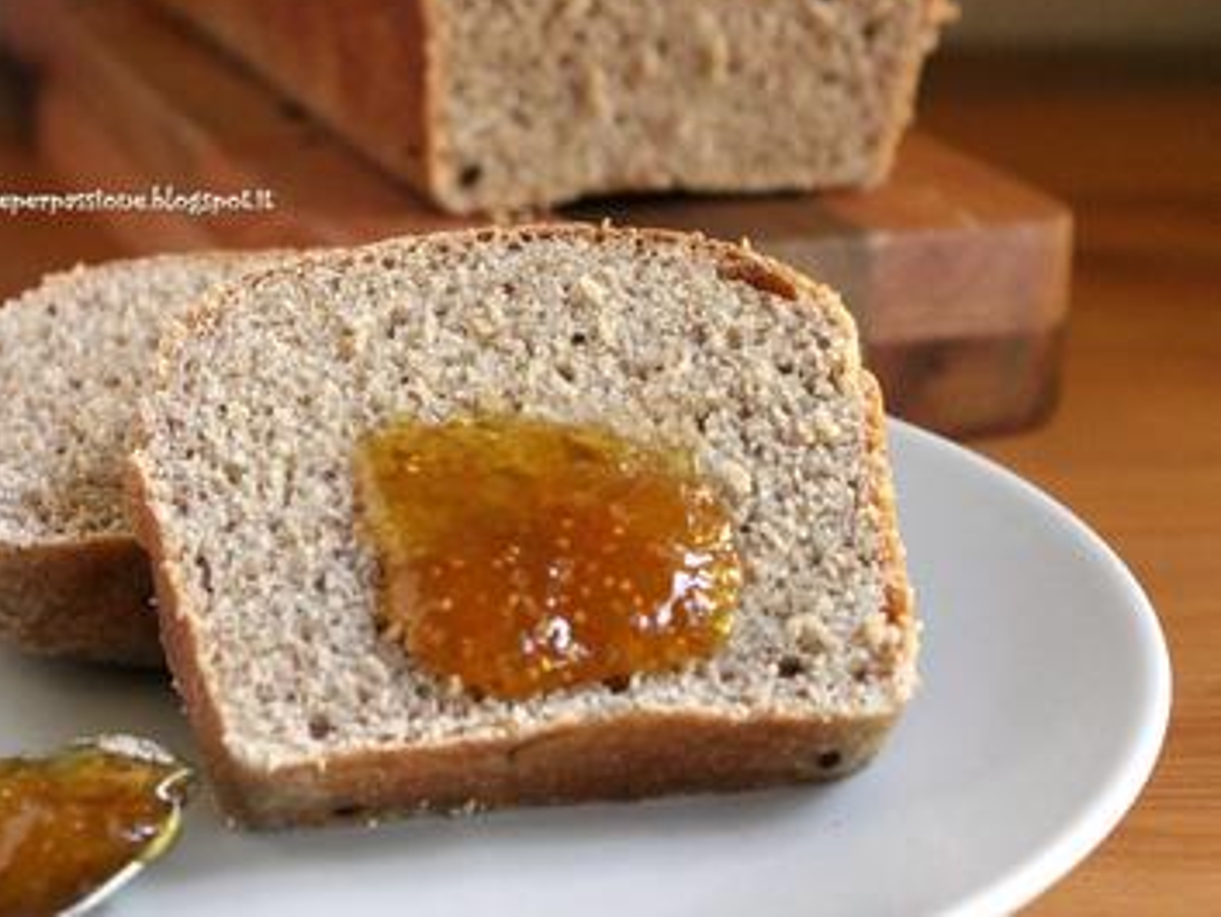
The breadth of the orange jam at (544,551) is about 5.0 cm.
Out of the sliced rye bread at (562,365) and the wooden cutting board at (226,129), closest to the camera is the sliced rye bread.
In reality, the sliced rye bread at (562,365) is 10.3 cm wide.
